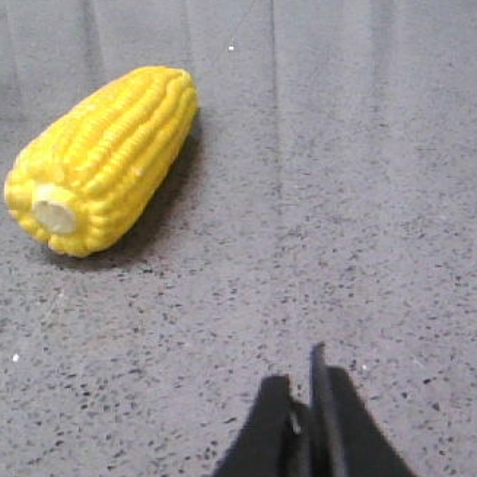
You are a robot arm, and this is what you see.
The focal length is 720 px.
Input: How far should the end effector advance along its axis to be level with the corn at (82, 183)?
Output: 0.161 metres.
